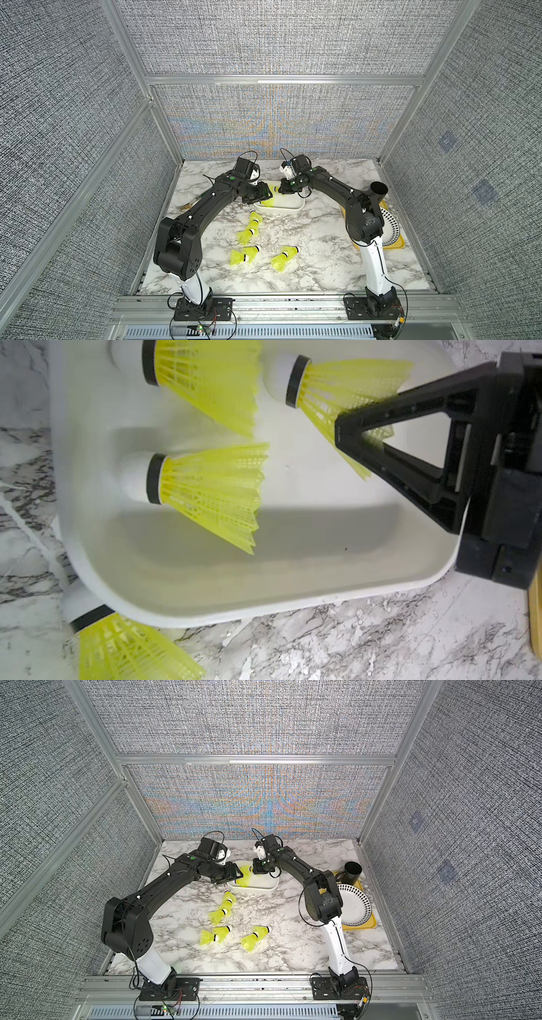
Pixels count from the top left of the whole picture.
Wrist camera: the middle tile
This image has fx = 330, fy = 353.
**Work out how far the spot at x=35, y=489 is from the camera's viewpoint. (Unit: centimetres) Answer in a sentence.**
Measured from the camera, the spot at x=35, y=489 is 20.1 centimetres away.

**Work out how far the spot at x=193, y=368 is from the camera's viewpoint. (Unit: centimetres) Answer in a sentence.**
Measured from the camera, the spot at x=193, y=368 is 19.7 centimetres away.

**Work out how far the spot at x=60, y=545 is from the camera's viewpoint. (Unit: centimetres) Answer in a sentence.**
Measured from the camera, the spot at x=60, y=545 is 20.4 centimetres away.

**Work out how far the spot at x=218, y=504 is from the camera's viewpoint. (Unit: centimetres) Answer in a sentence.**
Measured from the camera, the spot at x=218, y=504 is 18.8 centimetres away.

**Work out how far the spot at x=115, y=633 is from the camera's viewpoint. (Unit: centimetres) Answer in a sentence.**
Measured from the camera, the spot at x=115, y=633 is 18.6 centimetres away.

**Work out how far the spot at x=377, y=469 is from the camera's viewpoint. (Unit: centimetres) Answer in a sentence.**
Measured from the camera, the spot at x=377, y=469 is 15.4 centimetres away.

